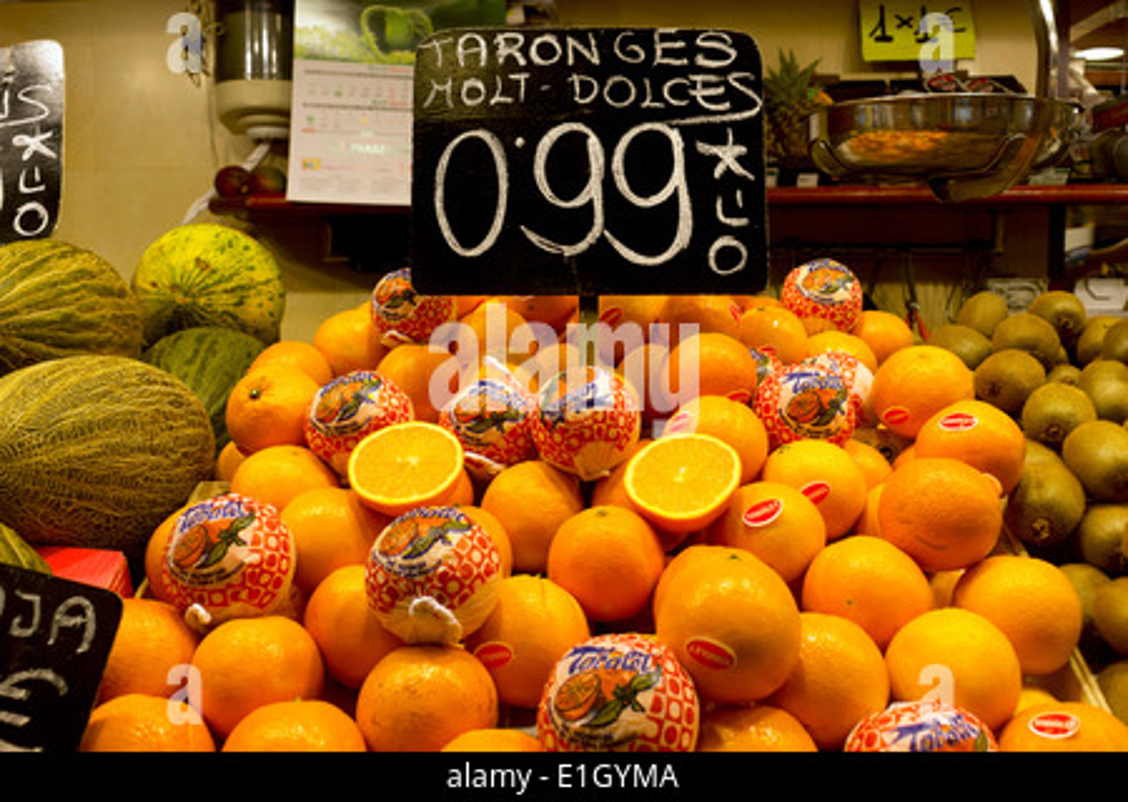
Q: distance from camera to the handwritten price tag at <587, 161> (cm)?
A: 88.3 cm.
Q: I want to know how far the halved orange at <683, 479> is from the camera. (Unit: cm)
A: 82.0 cm.
Q: So is the surface at <713, 81> further from the camera than 60 cm, would you say?
A: Yes.
Q: Tell me whether the green striped melon at <209, 284> is closer to the camera than the kiwi fruit at <1086, 595>.
A: No.
Q: Does the surface at <670, 259> appear deeper in the image than the orange at <728, 622>?
A: Yes.
Q: i need the depth for the surface at <532, 246>
(Unit: cm)
A: 87.9 cm.
Q: What distance is the surface at <500, 434> from the camera at (cm)?
A: 86.3 cm.
Q: How far off is the orange at <728, 622> from the kiwi fruit at <1086, 595> (cm)?
A: 40.5 cm.
